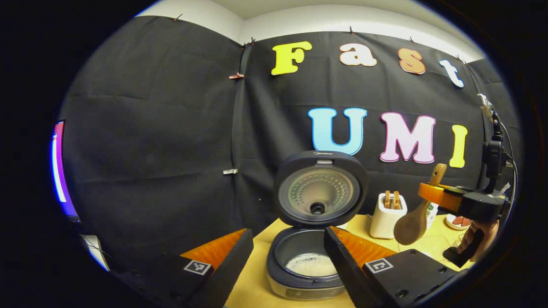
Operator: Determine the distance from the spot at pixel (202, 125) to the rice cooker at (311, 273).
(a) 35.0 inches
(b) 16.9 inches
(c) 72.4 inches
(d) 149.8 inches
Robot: (a) 35.0 inches
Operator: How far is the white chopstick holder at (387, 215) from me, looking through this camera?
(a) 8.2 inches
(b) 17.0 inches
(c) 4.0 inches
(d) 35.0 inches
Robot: (b) 17.0 inches
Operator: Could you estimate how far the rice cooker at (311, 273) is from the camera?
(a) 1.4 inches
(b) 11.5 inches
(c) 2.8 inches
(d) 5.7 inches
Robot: (b) 11.5 inches
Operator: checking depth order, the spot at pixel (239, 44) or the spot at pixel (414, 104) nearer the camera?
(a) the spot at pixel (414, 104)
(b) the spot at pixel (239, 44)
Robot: (a) the spot at pixel (414, 104)
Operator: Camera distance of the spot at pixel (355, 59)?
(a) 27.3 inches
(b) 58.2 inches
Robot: (a) 27.3 inches
